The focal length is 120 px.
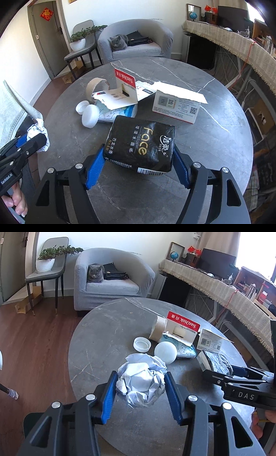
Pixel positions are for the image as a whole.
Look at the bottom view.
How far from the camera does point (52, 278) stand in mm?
787

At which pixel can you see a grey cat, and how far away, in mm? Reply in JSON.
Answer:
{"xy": [95, 273], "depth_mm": 796}

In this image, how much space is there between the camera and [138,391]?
0.095 meters

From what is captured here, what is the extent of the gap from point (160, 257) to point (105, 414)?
183.5cm

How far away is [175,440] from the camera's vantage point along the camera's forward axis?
11.2cm

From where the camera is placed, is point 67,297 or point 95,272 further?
point 67,297

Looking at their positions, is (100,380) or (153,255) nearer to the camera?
(100,380)

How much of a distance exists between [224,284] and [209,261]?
798mm

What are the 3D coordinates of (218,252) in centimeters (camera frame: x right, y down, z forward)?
(101.4, -116.3, 96.0)

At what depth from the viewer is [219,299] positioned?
0.781 meters

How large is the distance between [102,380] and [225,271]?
1.551m

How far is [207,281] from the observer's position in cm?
86.5

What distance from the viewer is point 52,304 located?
3.737 ft

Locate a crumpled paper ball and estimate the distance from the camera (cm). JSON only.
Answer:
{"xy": [142, 382], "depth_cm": 9.7}

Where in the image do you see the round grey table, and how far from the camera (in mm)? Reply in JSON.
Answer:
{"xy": [106, 335], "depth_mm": 224}

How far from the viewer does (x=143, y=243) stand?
1.173 m

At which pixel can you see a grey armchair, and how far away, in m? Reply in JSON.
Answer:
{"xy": [112, 288], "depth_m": 0.932}

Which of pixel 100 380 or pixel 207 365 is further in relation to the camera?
pixel 207 365

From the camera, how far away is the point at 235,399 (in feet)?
0.314

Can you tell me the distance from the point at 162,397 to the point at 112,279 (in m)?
1.150

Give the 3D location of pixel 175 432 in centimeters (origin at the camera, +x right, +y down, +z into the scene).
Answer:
(4.7, 11.4, 12.1)
